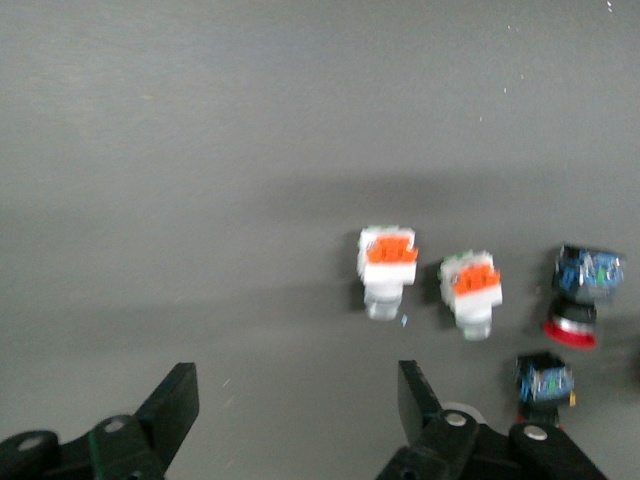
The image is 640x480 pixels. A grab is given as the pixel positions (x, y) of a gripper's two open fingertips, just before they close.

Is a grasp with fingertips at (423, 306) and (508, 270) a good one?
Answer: Yes

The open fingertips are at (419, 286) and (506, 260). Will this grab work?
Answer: Yes

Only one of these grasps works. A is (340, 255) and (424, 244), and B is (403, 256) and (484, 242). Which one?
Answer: A

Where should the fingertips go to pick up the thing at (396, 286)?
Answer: [[342, 270], [419, 268]]

